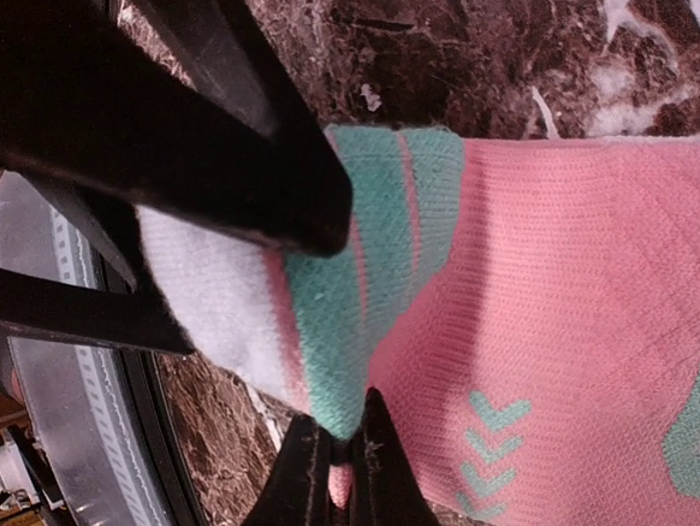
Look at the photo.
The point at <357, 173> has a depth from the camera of 6 centimeters.
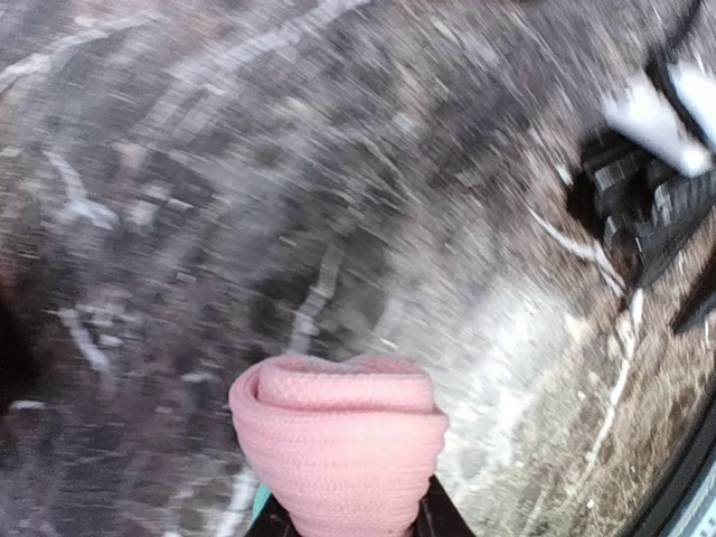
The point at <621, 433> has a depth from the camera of 16 centimeters.
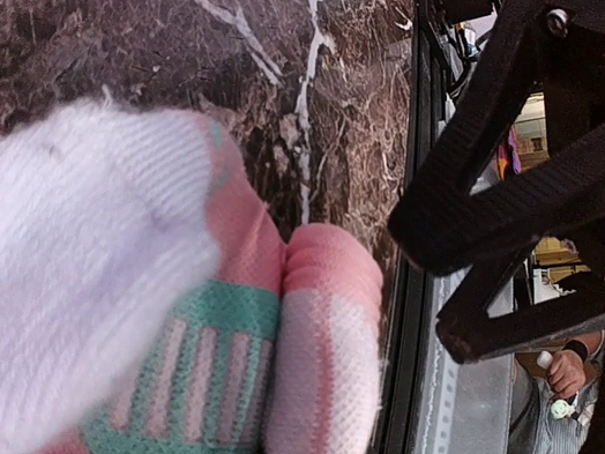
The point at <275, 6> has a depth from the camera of 14 centimeters.
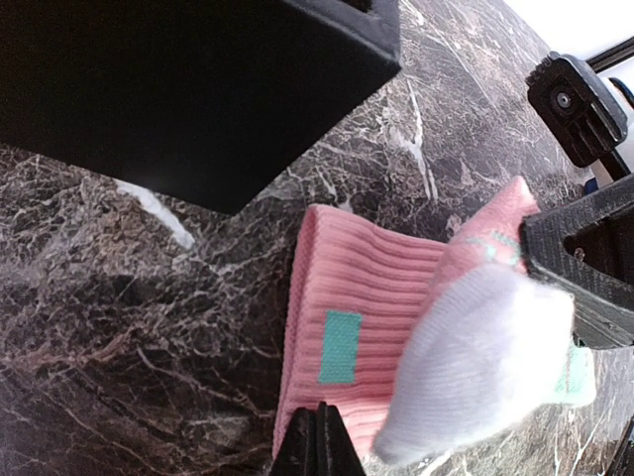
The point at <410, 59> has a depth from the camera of 18 centimeters.
